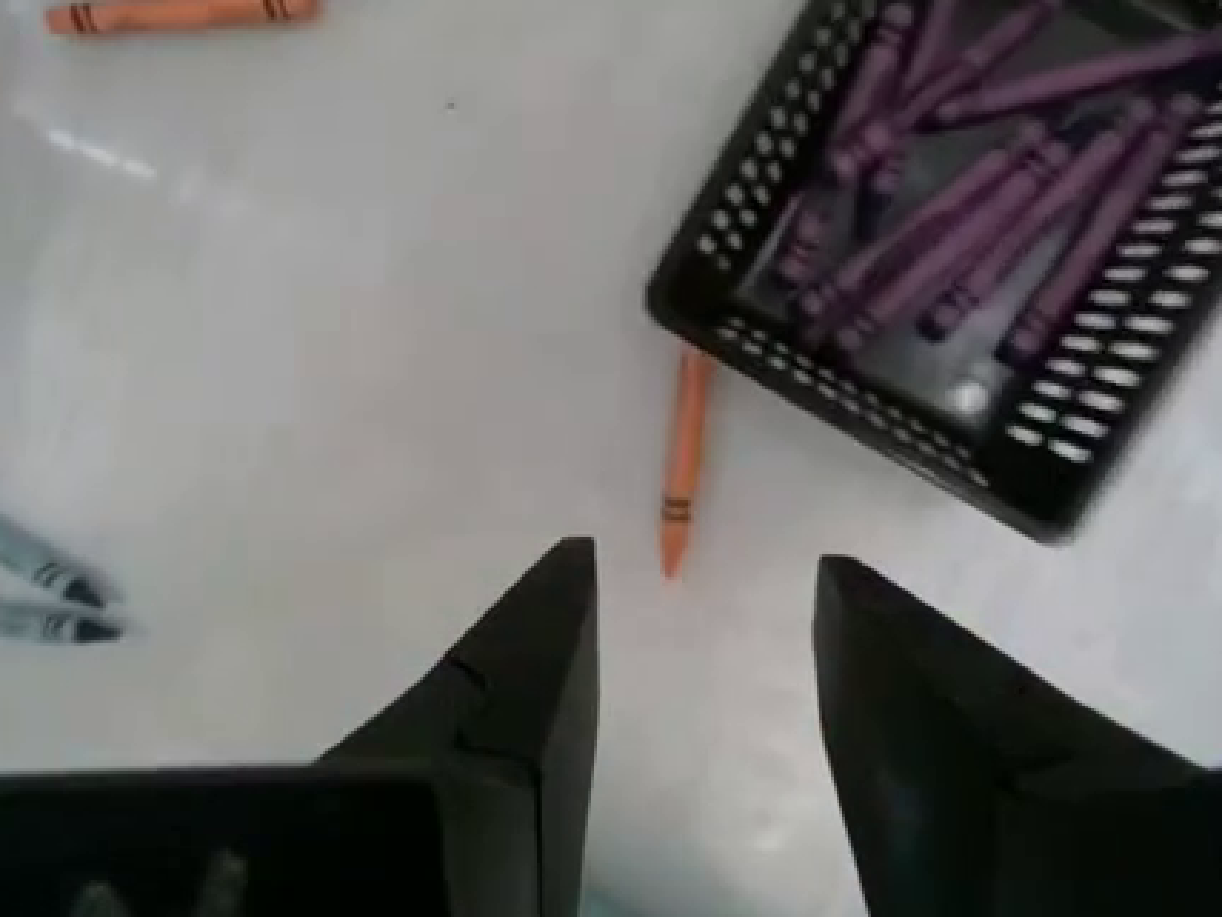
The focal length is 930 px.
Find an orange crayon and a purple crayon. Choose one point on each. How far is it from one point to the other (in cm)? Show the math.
Orange crayon: at (187, 9), depth: about 27.2 cm
Purple crayon: at (1054, 301), depth: about 24.6 cm
Difference across the image: about 26.1 cm
Depth difference = 27.2 - 24.6 = 2.6 cm
Straight-line distance = sqrt(difference across the image^2 + depth difference^2) = sqrt(26.1^2 + 2.6^2) = 26.2 cm
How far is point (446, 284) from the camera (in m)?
0.28
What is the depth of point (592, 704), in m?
0.09
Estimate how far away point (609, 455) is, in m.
0.27
